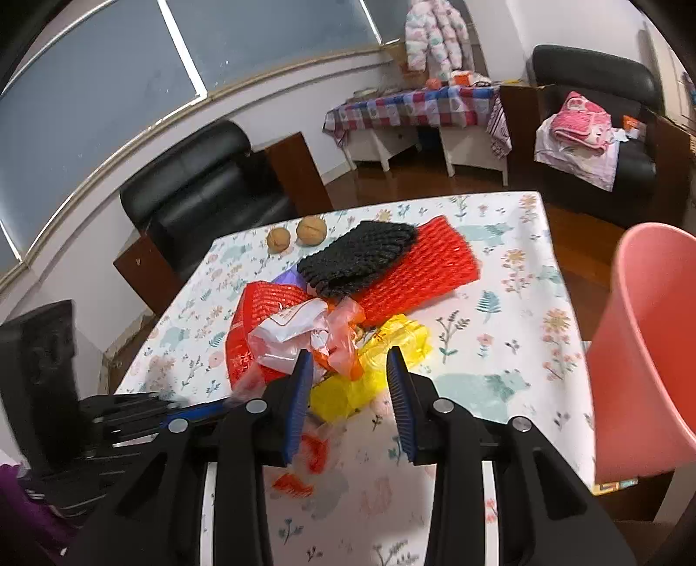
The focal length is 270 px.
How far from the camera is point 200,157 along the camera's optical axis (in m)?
1.182

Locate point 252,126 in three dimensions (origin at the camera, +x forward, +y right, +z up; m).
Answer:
(1.453, -0.638, 1.059)

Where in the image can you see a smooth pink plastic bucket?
[644,348]

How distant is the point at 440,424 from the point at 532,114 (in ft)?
4.129

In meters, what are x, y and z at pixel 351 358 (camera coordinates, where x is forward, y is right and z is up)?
(0.153, 0.001, -0.042)

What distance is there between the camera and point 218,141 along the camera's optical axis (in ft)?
3.987

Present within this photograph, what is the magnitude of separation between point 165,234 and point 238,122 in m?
0.853

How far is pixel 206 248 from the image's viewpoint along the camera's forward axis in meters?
0.959

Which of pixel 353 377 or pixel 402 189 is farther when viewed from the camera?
pixel 402 189

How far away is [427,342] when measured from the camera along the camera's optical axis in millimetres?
191

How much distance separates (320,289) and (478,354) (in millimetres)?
120

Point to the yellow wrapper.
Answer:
(383, 357)

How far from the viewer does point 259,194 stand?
3.929ft

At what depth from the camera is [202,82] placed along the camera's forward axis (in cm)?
109.3

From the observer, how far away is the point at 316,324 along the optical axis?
0.165m

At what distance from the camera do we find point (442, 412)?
0.074 meters

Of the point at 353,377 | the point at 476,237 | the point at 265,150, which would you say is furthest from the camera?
the point at 265,150

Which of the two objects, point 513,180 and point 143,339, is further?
point 143,339

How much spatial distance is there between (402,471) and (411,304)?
114 millimetres
